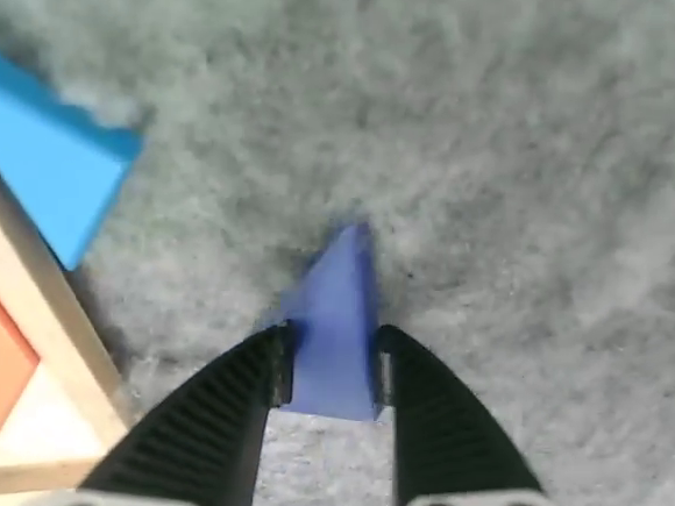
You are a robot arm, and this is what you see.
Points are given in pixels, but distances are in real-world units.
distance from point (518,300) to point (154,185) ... 0.079 m
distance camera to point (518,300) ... 0.116 m
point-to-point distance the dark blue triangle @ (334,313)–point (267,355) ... 0.017 m
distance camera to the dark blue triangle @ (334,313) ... 0.111 m
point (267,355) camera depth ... 0.110 m
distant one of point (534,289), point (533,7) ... point (534,289)
